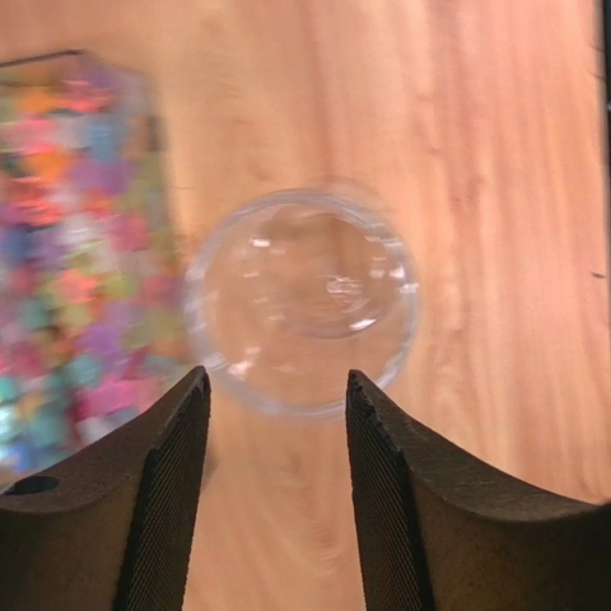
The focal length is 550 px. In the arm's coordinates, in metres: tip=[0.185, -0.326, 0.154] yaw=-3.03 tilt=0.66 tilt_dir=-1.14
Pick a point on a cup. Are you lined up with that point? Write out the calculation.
Cup: pixel (303, 299)
Spot straight below the gripper: (346, 275)
Offset right in the image ≈ -0.023 m
Offset up in the image ≈ -0.014 m
Image right, in the arm's axes = (cos(yaw), sin(yaw)) = (cos(-3.03), sin(-3.03)) = (-0.994, -0.111)
Image up, in the arm's axes = (-sin(yaw), cos(yaw)) = (0.111, -0.994)
Move = offset right * image right + offset up * image up = -0.023 * (-0.994, -0.111) + (-0.014) * (0.111, -0.994) = (0.021, 0.016) m
Goal = tip + move = (0.185, -0.326) + (0.021, 0.016) = (0.206, -0.310) m
Distance to move = sqrt(0.021^2 + 0.016^2) = 0.026 m
Lined up (within 0.02 m)? 0.026 >= 0.02, so no
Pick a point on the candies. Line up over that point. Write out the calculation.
Candies: pixel (23, 255)
Spot straight below the gripper: (346, 275)
Offset right in the image ≈ -0.183 m
Offset up in the image ≈ 0.005 m
Image right, in the arm's axes = (cos(yaw), sin(yaw)) = (cos(-3.03), sin(-3.03)) = (-0.994, -0.111)
Image up, in the arm's axes = (-sin(yaw), cos(yaw)) = (0.111, -0.994)
Move = offset right * image right + offset up * image up = -0.183 * (-0.994, -0.111) + 0.005 * (0.111, -0.994) = (0.182, 0.015) m
Goal = tip + move = (0.185, -0.326) + (0.182, 0.015) = (0.367, -0.311) m
Distance to move = sqrt(0.182^2 + 0.015^2) = 0.183 m
Lined up before moving (within 0.02 m)? 0.183 >= 0.02, so no
